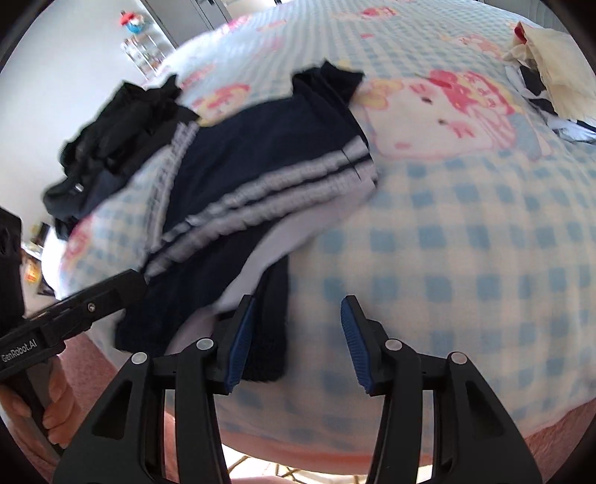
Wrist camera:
Tell me which of the spot at pixel column 436, row 210 and the spot at pixel column 347, row 318 is more distant from the lens.
(1) the spot at pixel column 347, row 318
(2) the spot at pixel column 436, row 210
-> (2)
Give me the range from the camera to the spot at pixel column 329, row 260.
(1) 28 centimetres
(2) 54 centimetres
(3) 7 centimetres
(4) 14 centimetres
-> (4)
Check which of the spot at pixel column 304, row 334 and the spot at pixel column 452, row 100 is farther from the camera.
(1) the spot at pixel column 452, row 100
(2) the spot at pixel column 304, row 334
-> (1)
Please compare the spot at pixel column 472, row 257 and the spot at pixel column 305, row 146 and say which is nearer to the camera.
(1) the spot at pixel column 472, row 257
(2) the spot at pixel column 305, row 146
-> (1)
